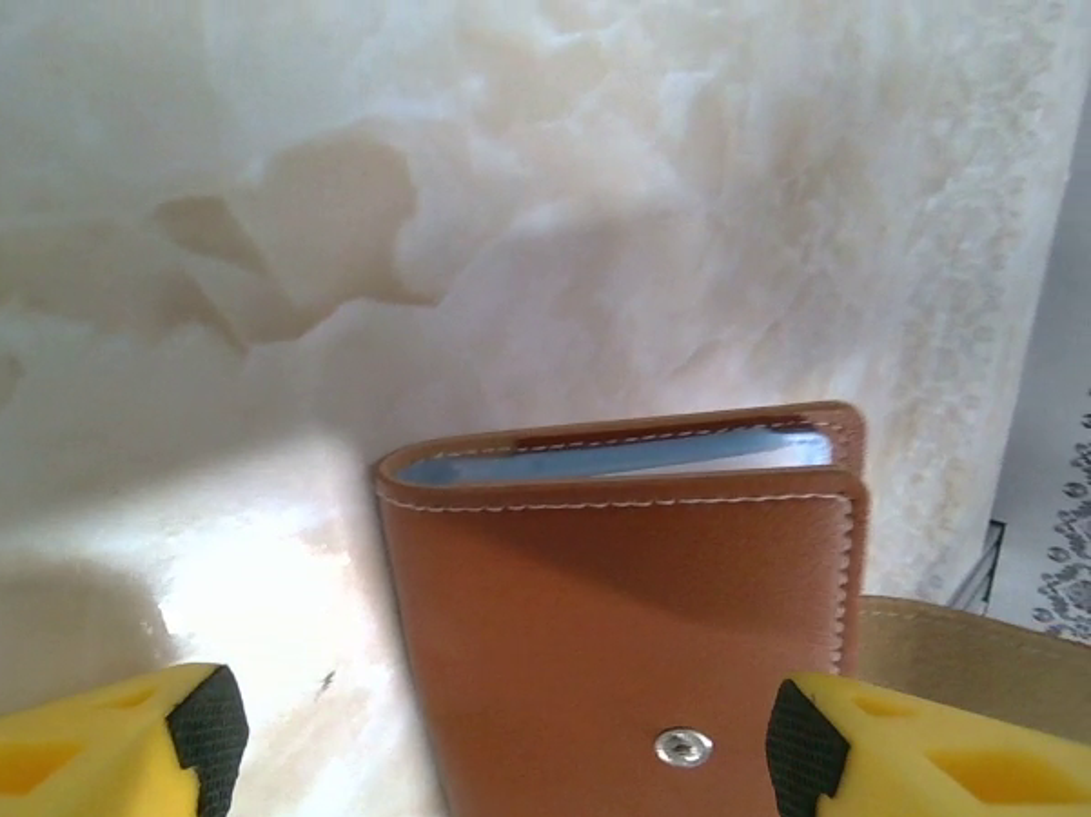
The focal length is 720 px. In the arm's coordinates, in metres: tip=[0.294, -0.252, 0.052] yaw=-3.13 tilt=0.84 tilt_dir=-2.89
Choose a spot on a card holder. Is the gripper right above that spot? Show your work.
Card holder: at (612, 598)
Where the gripper would land: (336, 604)
Error right in the image ≈ 0.024 m
Error up in the image ≈ 0.006 m
Image right, in the arm's axes = (cos(yaw), sin(yaw)) = (cos(-3.13), sin(-3.13)) = (-1.000, -0.012)
Image up, in the arm's axes = (-sin(yaw), cos(yaw)) = (0.012, -1.000)
Move = error right * image right + error up * image up = 0.024 * (-1.000, -0.012) + 0.006 * (0.012, -1.000) = (-0.024, -0.006) m
New position = tip + move = (0.294, -0.252) + (-0.024, -0.006) = (0.270, -0.258) m
Length of the move = sqrt((-0.024)^2 + (-0.006)^2) = 0.025 m
Lined up (within 0.02 m)? 0.025 >= 0.02, so no
